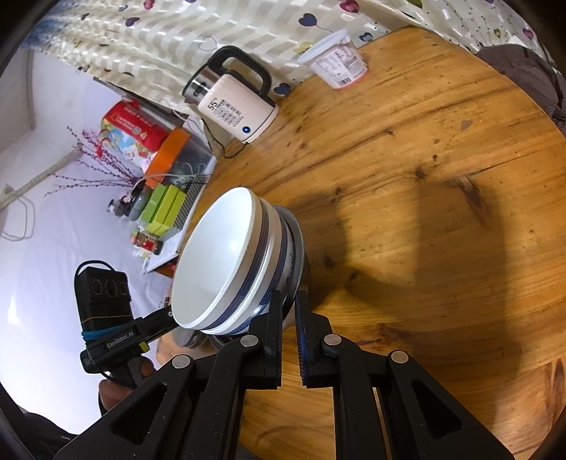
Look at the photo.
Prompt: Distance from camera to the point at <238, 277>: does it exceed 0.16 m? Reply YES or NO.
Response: NO

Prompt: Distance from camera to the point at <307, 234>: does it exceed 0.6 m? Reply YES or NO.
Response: NO

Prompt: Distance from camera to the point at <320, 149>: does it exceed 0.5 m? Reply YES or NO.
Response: NO

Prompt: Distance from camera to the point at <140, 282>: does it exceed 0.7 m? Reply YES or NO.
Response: YES

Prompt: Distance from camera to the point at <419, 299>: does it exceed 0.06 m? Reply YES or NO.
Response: YES

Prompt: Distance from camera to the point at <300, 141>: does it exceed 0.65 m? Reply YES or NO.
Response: NO

